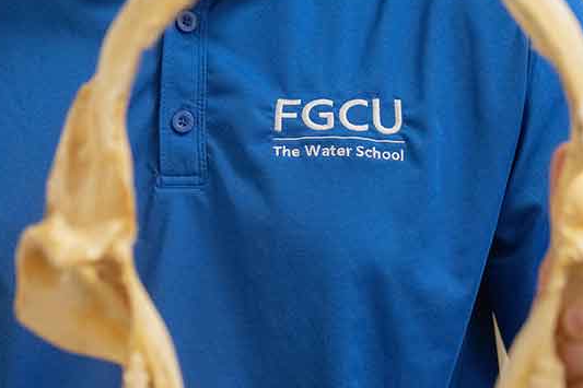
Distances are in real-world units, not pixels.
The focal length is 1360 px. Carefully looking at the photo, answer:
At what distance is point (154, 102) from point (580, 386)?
17.2 inches

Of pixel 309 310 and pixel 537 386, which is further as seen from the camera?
pixel 309 310

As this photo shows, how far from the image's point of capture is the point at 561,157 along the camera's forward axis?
35.0 inches

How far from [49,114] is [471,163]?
358mm

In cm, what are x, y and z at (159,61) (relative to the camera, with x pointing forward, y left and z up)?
(113, 11, 11)

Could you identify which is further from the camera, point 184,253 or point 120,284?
point 184,253

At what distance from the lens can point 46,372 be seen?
1116 mm

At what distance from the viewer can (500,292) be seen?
3.99 feet

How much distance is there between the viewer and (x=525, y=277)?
1193mm

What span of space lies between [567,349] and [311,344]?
30 centimetres

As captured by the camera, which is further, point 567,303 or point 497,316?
point 497,316

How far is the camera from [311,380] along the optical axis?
1.13 meters

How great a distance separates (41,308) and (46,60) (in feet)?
1.11

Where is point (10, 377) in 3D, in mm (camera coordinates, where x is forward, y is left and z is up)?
(1107, 228, -149)

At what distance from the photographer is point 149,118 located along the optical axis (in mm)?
1119

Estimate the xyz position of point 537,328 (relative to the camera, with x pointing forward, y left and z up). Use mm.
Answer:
(854, -154, -84)

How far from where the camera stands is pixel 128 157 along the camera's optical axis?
84 centimetres

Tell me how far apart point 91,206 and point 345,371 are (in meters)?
0.35

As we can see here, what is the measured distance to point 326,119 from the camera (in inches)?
44.5

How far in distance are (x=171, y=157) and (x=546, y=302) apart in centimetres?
37

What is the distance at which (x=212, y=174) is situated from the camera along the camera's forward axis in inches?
43.9
